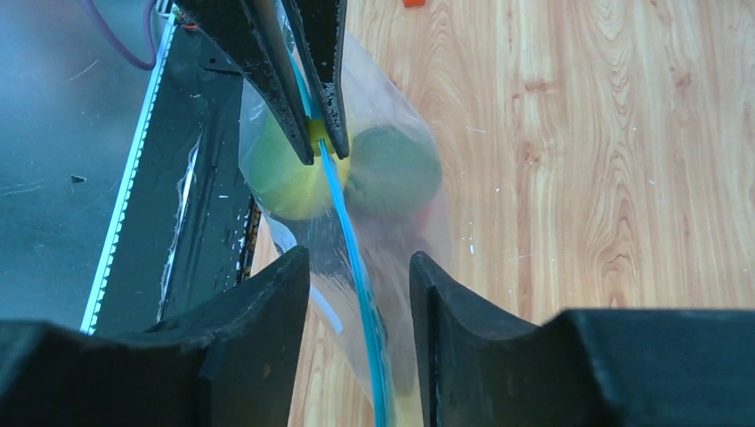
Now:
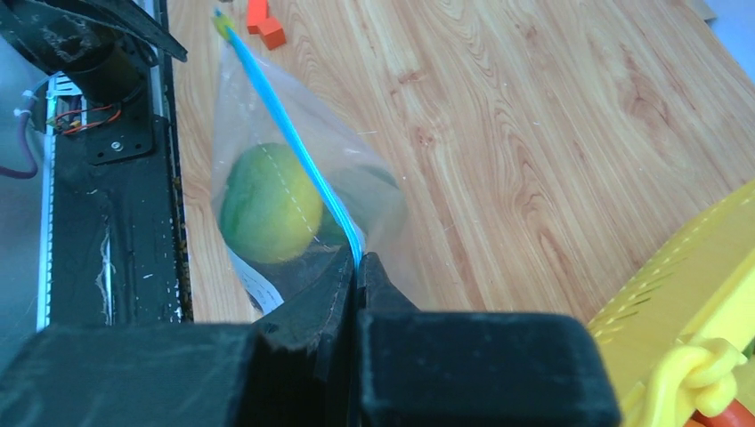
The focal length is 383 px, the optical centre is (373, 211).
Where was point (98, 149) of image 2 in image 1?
[211, 54]
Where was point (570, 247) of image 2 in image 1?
hidden
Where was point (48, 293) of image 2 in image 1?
[132, 179]
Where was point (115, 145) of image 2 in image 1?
[227, 56]
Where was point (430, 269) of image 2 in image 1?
[491, 290]
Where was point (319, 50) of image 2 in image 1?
[455, 24]
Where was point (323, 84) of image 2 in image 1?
[447, 63]
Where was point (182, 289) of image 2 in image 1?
[250, 220]
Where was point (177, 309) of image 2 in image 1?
[241, 238]
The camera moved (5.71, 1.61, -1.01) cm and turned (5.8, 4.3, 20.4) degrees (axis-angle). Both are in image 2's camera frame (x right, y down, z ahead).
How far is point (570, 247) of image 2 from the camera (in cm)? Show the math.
Match in image 1: hidden, so can't triangulate
Estimated depth ≈ 39.3 cm
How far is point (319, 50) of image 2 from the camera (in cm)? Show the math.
Match in image 1: (455, 24)
Lens distortion: small
Corrected for the turn = (455, 24) rotated by (-5.8, -4.3, -20.4) degrees = (363, 59)
Disparity in x = 363 - 319 = 44 px
Pixels from centre = 363 - 373 = -10 px
Depth = (focal length × move right - pixels from centre × move ahead) / disparity = (383 × 5.71 - (-10) × (-1.01)) / 44 = (2186.93 - 10.1) / 44 = 2176.83 / 44 = 49.5 cm
